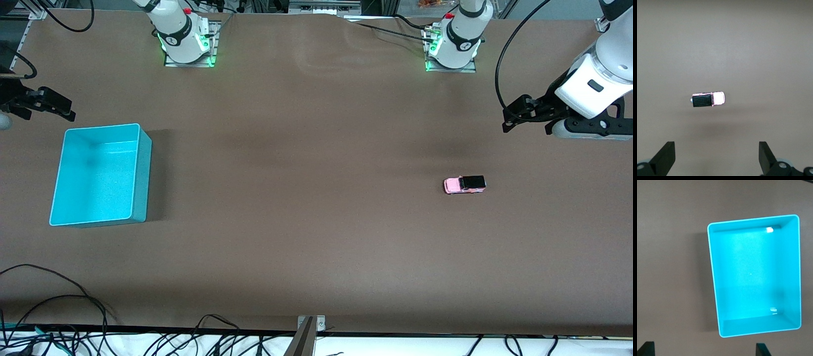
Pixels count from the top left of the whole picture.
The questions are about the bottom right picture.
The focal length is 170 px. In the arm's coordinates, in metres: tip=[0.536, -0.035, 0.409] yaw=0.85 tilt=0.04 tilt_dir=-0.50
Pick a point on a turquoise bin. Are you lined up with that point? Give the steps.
Turquoise bin: at (753, 277)
Spot straight below the gripper: (712, 281)
Error right in the picture ≈ 0.134 m
Error up in the picture ≈ 0.011 m
Picture right, in the arm's axes = (cos(yaw), sin(yaw)) = (cos(0.85), sin(0.85)) = (0.660, 0.751)
Picture up, in the arm's axes = (-sin(yaw), cos(yaw)) = (-0.751, 0.660)
Move = error right × picture right + error up × picture up = 0.134 × (0.660, 0.751) + 0.011 × (-0.751, 0.660) = (0.080, 0.108) m
New position = tip + move = (0.536, -0.035) + (0.080, 0.108) = (0.616, 0.073) m
Length of the move = √(0.080² + 0.108²) = 0.134 m
Lined up (within 0.02 m)? 0.134 ≥ 0.02, so no
